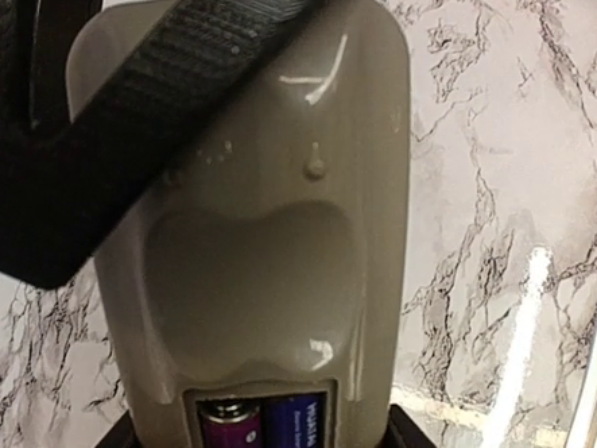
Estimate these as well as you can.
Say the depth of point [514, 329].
21.8 centimeters
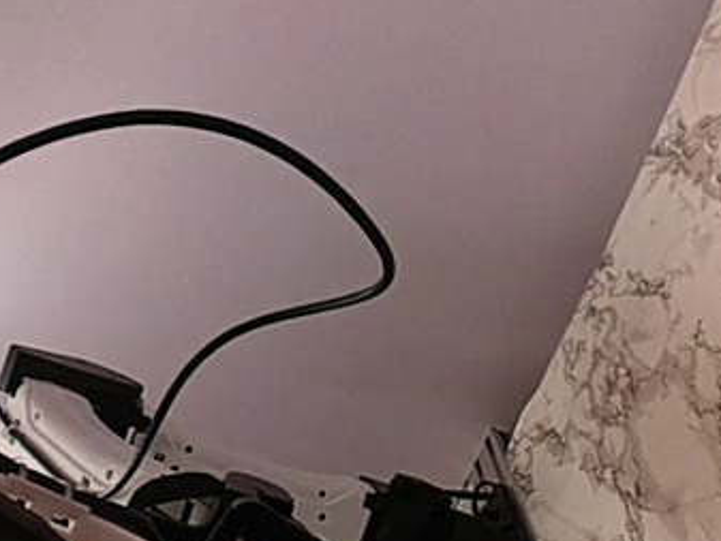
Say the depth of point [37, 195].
77.6 centimeters
